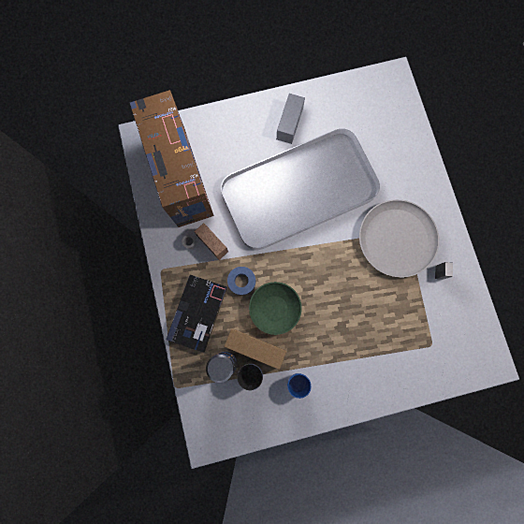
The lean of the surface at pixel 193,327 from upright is 90 deg.
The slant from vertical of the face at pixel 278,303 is 90 deg.
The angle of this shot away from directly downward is 10 deg.
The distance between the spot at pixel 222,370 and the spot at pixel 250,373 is 13.8 centimeters.
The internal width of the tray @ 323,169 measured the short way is 18.9 centimeters.
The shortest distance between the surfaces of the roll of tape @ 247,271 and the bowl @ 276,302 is 1.2 centimeters.
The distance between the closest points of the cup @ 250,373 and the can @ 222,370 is 0.8 centimeters.
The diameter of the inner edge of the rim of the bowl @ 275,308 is 11.1 centimeters.
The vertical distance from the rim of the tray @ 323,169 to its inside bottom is 2.3 centimeters.
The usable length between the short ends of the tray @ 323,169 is 34.8 centimeters.
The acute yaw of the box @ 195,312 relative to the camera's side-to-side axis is 72 deg.
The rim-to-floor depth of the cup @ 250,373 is 6.5 centimeters.
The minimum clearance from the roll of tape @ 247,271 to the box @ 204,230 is 4.1 centimeters.
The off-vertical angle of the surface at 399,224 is 90 deg.
